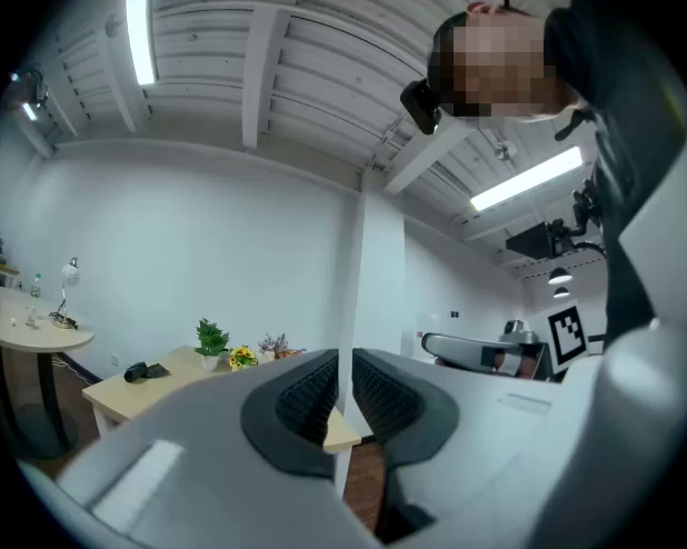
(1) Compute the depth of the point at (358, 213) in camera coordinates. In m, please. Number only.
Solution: 1.722
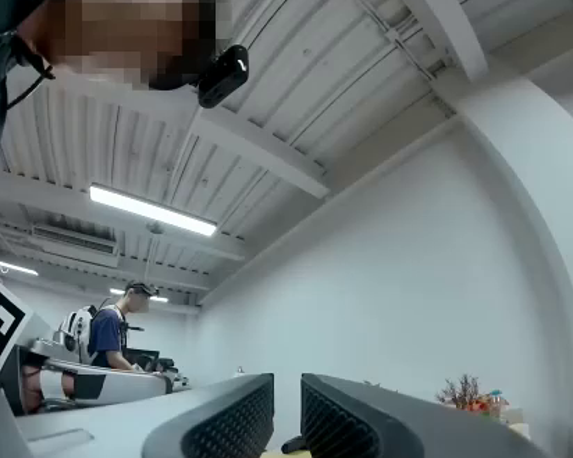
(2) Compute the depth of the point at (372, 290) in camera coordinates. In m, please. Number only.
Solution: 1.450
